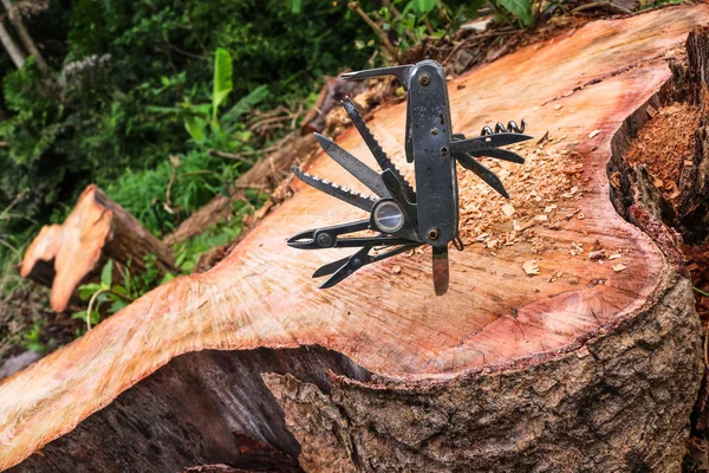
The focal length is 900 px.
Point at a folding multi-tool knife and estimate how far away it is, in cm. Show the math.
Location: (390, 186)
Endpoints: (324, 287), (444, 75)
Apparent size = sqrt((444 - 324)^2 + (287 - 75)^2) = 244 px
Actual size: about 12.0 cm
Depth = focal length * actual size / apparent size = 900 * 12.0 / 244 = 44.3 cm
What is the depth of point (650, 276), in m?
0.411
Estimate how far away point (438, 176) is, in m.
0.436
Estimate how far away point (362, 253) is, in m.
0.451
